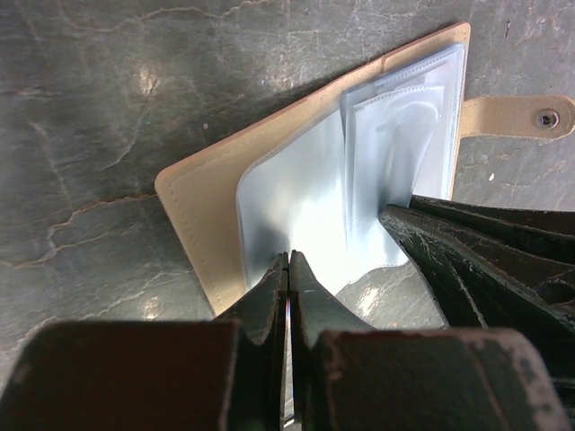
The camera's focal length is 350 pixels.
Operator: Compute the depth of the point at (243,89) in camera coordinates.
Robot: It's 11.2cm away.
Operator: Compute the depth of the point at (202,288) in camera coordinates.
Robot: Roughly 13.5cm.
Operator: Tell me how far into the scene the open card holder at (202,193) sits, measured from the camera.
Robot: Estimated at 11.5cm.
